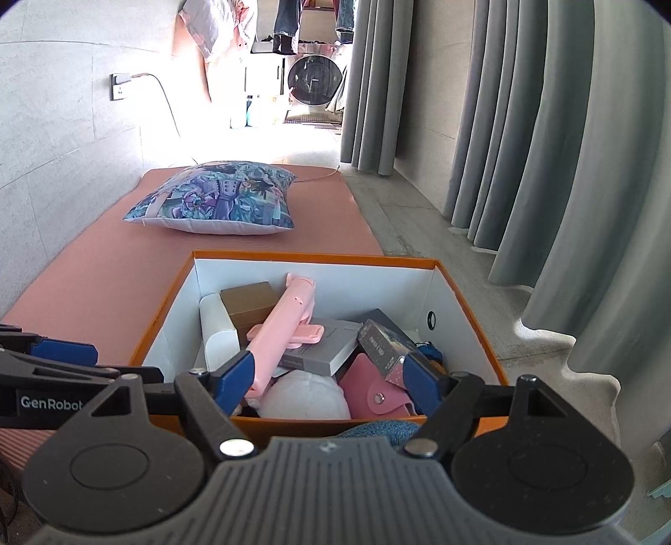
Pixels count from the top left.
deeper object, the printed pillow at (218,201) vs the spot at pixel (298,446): the printed pillow at (218,201)
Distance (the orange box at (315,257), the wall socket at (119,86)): 90.1 cm
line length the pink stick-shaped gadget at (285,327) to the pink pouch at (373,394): 9.7 cm
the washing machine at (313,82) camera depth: 260.4 cm
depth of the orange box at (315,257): 35.0 cm
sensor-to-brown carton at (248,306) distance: 31.6 cm
